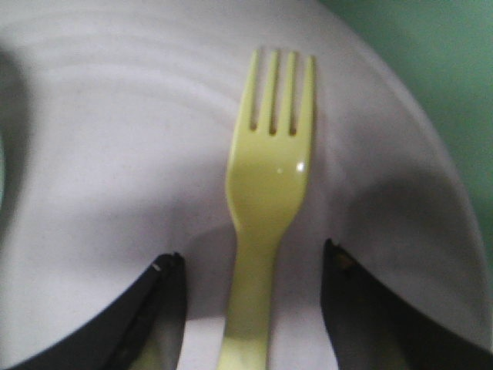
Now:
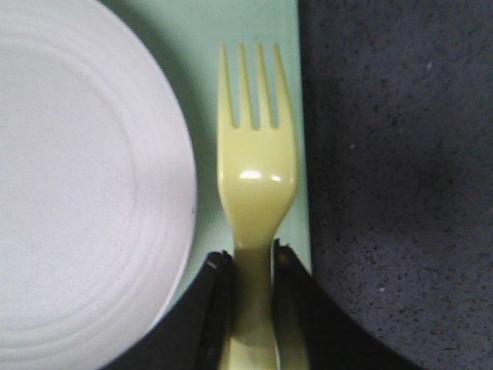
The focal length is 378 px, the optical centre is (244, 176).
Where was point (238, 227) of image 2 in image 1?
moved
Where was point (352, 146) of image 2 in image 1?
out of view
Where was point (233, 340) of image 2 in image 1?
moved
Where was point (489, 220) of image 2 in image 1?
out of view
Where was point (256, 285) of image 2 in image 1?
moved
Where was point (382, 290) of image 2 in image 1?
out of view
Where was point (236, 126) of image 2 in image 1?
moved
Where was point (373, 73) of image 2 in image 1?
out of view
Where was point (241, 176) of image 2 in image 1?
moved
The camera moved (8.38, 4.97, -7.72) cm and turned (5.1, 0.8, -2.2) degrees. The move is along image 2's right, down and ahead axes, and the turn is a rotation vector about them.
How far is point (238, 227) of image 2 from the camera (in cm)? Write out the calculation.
In image 1: it moved, so can't triangulate
Estimated depth ~ 11.1 cm
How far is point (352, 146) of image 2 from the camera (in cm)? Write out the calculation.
In image 1: out of view, so can't triangulate
Estimated depth ~ 20.4 cm
